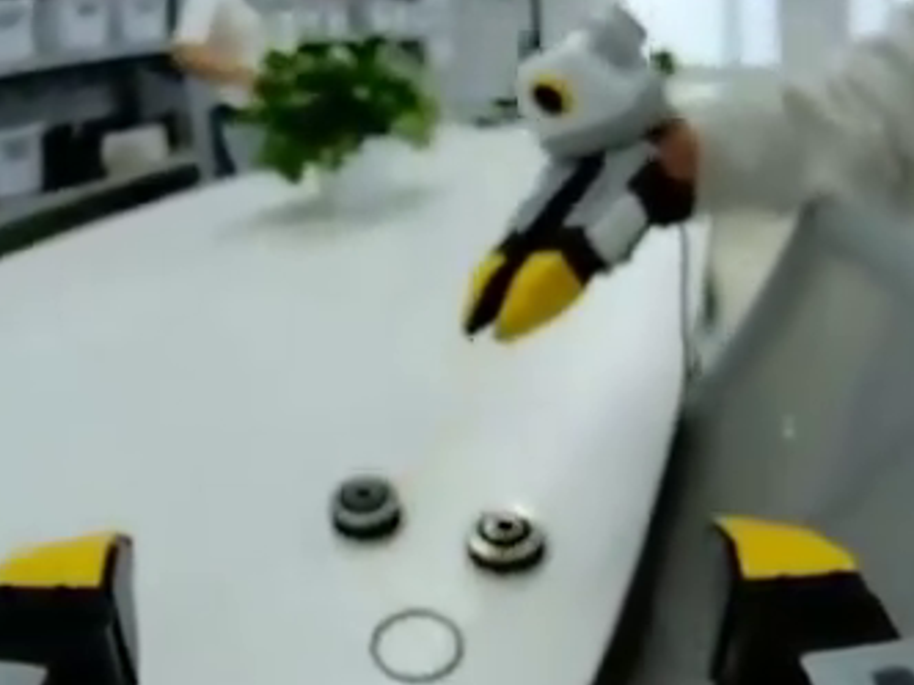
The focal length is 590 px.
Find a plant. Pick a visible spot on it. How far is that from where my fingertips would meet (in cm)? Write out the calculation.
Where the fingertips would meet: at (423, 541), depth ≈ 11.6 cm
Plant: at (326, 100), depth ≈ 92.6 cm
Ahead = object depth − fingertip depth = 92.6 − 11.6 = 81.0 cm
Right of the fingertips ≈ -13.6 cm
Down from the fingertips ≈ -33.1 cm
Total distance = √(ahead² + right² + down²) = √(81.0² + (-13.6)² + (-33.1)²) = 88.6 cm
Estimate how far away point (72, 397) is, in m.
0.478
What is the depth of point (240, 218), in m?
1.084
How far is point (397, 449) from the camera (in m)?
0.394
